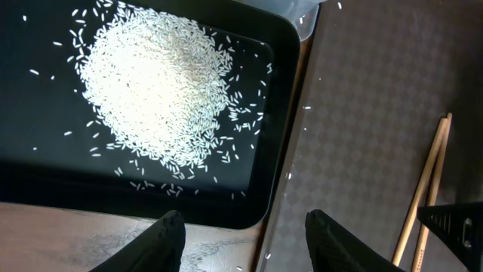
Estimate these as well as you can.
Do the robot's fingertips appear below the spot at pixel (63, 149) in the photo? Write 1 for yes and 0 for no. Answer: 1
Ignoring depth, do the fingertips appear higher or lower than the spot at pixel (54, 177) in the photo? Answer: lower
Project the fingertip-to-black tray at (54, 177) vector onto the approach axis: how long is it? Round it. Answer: 11 cm
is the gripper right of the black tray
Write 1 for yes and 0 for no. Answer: 1
